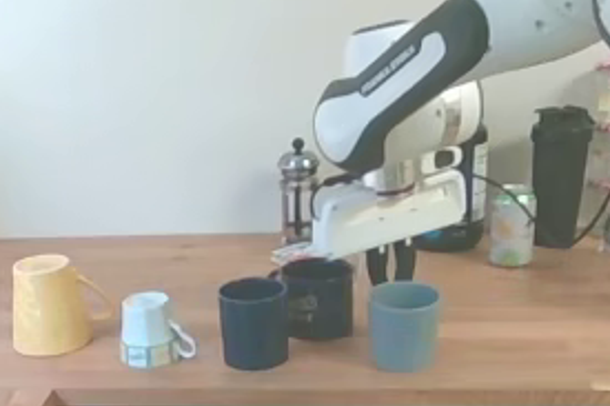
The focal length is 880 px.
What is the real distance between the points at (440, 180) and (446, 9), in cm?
34.4
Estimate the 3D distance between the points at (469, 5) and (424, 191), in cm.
36.1
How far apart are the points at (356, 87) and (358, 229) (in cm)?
23.2
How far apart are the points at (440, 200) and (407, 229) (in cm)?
5.4
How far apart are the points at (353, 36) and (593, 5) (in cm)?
34.2
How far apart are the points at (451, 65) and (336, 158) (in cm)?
17.9
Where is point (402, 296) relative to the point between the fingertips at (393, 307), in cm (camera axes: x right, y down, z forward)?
0.8, -1.4, -1.5
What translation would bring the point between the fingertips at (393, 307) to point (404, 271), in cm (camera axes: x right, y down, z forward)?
0.7, -4.3, -2.9
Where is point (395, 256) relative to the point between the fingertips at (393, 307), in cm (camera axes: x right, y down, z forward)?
-0.4, -6.3, -2.9
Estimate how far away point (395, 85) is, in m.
0.802
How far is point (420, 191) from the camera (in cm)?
106.1
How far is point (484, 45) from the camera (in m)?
0.721
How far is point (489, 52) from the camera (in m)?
0.724
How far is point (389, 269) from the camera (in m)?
1.095
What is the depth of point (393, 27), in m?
0.944
